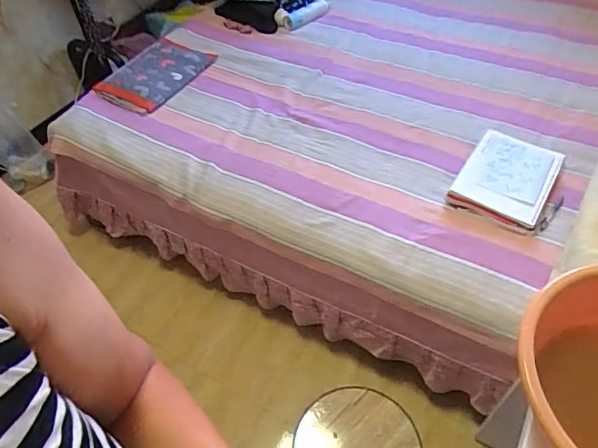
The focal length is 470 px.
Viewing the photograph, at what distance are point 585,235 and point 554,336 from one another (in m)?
0.456

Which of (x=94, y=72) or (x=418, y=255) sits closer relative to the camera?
(x=418, y=255)

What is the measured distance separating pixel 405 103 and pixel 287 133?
1.284ft

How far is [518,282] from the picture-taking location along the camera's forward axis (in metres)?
1.061

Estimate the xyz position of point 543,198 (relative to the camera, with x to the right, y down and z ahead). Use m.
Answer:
(0.610, -0.063, 1.173)

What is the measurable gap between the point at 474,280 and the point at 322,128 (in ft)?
2.237

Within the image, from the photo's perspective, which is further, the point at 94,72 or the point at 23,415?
the point at 94,72

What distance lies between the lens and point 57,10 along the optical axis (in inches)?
81.05

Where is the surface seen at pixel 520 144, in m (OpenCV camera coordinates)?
(0.611, -0.220, 1.295)

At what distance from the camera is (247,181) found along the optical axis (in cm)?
134.3

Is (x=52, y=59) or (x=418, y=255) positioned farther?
(x=52, y=59)

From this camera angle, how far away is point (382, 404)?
1.091m

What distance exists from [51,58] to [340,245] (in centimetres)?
185.2

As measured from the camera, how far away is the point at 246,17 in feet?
6.593

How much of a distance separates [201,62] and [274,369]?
1119 millimetres

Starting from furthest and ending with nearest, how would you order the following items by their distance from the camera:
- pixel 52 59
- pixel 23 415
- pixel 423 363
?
pixel 52 59
pixel 423 363
pixel 23 415

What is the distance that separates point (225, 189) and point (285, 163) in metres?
0.191

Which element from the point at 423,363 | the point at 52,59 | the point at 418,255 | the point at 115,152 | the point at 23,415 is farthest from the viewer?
the point at 52,59

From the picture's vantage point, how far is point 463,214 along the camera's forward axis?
1188 mm

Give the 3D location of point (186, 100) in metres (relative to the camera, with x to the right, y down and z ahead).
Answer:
(-0.379, -0.418, 1.591)

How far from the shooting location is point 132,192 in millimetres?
1465

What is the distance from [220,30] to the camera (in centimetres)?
209.4

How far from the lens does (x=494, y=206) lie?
118.0 cm
